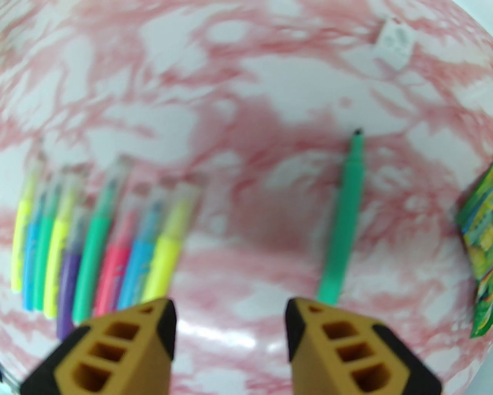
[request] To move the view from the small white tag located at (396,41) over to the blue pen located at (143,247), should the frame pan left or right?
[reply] left
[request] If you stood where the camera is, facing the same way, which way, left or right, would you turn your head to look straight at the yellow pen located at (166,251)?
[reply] left
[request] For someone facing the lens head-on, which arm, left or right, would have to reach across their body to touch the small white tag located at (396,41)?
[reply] right
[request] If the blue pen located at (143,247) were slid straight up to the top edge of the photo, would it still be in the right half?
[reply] no
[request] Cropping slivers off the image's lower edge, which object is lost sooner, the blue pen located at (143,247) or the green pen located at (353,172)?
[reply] the blue pen
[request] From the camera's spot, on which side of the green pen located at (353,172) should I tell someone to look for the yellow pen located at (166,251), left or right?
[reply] left
